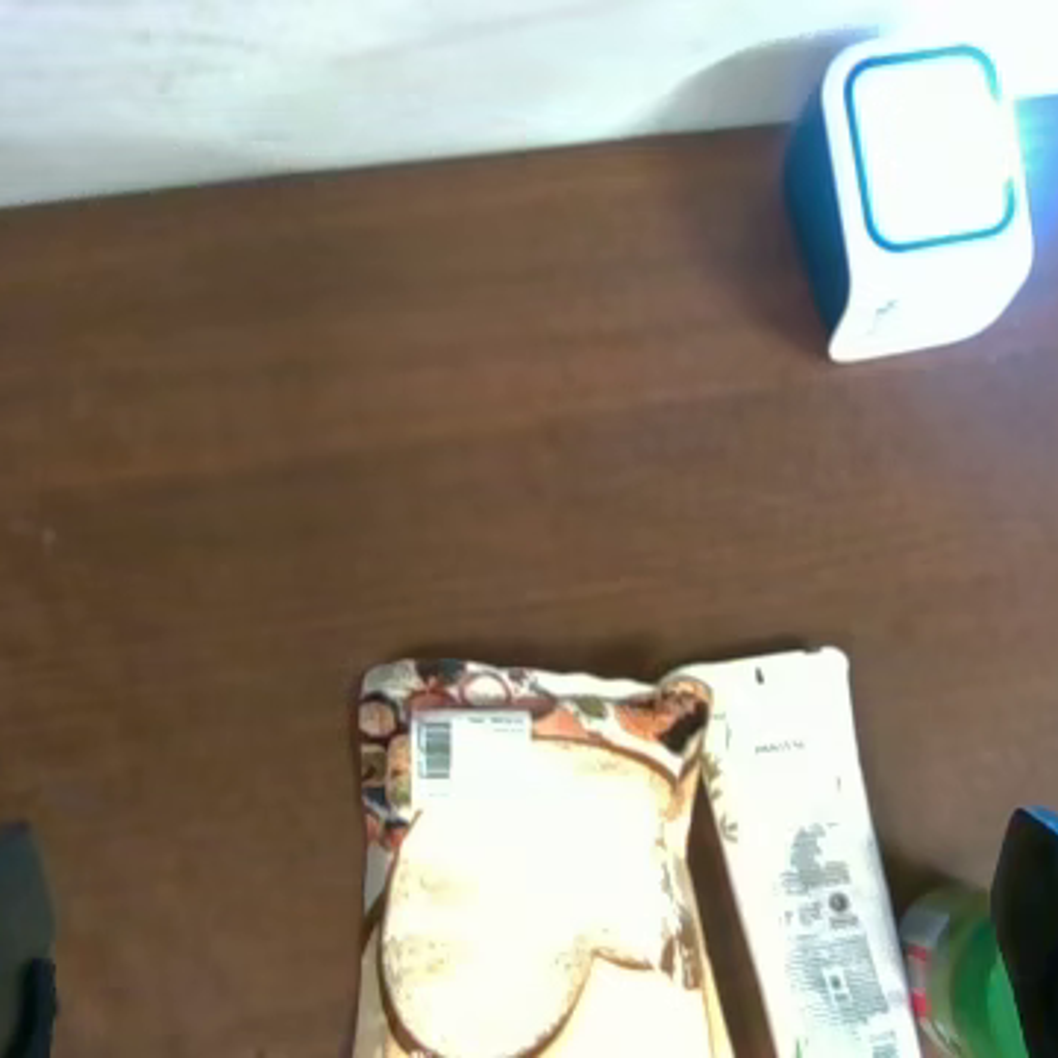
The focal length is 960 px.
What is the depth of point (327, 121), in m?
0.46
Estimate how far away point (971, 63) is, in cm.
42.0
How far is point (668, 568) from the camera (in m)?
0.44
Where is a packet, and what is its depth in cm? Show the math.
Location: (530, 765)
Edge pixels: (365, 859), (683, 859)
Apparent span = 683 − 365 = 318 px
True span ≈ 12.8 cm
Distance = focal length × true span ÷ apparent span = 960 × 12.8 ÷ 318 = 38.6 cm
